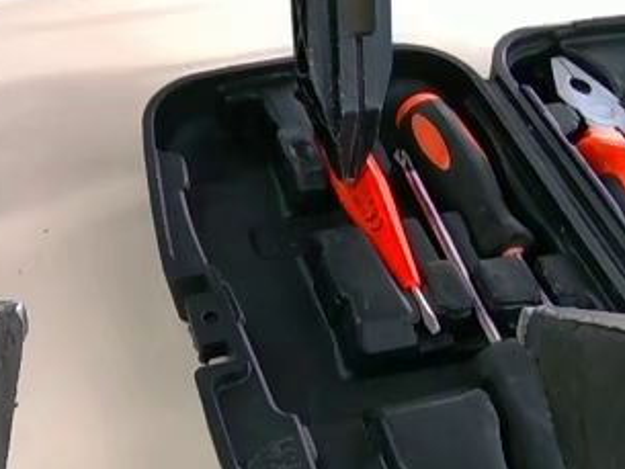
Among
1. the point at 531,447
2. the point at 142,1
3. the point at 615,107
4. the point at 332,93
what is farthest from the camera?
the point at 142,1

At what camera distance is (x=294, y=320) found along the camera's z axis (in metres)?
0.269

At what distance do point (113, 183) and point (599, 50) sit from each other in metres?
0.212

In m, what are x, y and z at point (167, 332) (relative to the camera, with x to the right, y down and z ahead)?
(-0.049, 0.033, 0.268)

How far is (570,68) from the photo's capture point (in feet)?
1.165

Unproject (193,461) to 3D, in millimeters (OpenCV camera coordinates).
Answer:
(-35, 68, 237)

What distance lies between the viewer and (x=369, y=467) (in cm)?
22.5

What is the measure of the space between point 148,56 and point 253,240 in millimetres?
128

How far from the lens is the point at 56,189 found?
0.311m

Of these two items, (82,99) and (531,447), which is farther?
(82,99)

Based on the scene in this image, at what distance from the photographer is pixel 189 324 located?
0.808ft

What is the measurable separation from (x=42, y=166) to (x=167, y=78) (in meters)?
0.073

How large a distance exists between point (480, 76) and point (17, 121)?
0.190m

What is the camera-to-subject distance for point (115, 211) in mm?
304

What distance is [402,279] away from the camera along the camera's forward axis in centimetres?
27.1

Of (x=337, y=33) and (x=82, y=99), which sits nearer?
(x=337, y=33)

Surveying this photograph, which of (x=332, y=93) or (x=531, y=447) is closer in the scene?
(x=531, y=447)

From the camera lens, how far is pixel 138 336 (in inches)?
10.48

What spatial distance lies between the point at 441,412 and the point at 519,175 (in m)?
0.108

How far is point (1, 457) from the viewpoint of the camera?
3.43 inches

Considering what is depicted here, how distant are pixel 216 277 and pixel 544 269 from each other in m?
0.109

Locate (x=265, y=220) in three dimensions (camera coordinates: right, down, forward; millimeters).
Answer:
(-18, -5, 299)

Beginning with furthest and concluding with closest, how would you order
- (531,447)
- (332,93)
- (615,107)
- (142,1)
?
(142,1) → (615,107) → (332,93) → (531,447)
